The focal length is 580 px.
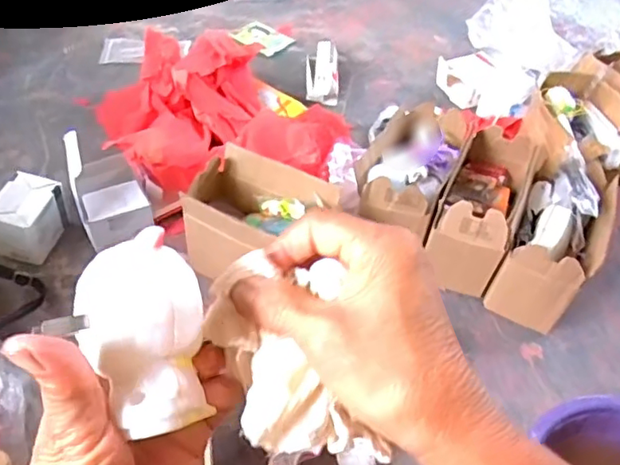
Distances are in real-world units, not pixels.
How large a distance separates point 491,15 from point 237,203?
815 millimetres

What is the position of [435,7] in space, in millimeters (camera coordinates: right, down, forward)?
(335, -601, 1546)

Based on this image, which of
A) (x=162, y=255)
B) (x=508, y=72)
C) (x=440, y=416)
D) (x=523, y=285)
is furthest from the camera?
(x=508, y=72)

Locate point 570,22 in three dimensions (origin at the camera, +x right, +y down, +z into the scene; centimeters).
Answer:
(68.4, -55.0, 151.8)

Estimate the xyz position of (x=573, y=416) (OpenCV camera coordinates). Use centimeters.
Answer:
(32.3, 22.6, 70.9)

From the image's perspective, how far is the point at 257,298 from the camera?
0.251 metres

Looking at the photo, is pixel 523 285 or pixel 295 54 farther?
pixel 295 54

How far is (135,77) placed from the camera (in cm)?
125.5

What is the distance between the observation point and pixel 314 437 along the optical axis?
0.236m

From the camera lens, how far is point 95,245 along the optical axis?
0.904m

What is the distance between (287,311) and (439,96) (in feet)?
3.664

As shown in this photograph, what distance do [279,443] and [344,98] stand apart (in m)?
1.097

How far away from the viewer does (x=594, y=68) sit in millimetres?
1031

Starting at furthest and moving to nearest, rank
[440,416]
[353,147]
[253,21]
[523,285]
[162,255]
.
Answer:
[253,21] → [353,147] → [523,285] → [162,255] → [440,416]

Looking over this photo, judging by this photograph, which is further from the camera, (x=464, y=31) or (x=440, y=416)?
(x=464, y=31)

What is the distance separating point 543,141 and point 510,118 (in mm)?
167

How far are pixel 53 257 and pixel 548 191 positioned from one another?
2.594 feet

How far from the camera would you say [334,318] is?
226 millimetres

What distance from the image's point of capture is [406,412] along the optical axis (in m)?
0.213

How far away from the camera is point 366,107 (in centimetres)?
123.3

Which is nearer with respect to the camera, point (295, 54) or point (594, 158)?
point (594, 158)

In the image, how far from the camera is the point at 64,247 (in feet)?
3.093

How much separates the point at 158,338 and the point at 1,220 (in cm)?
74.0
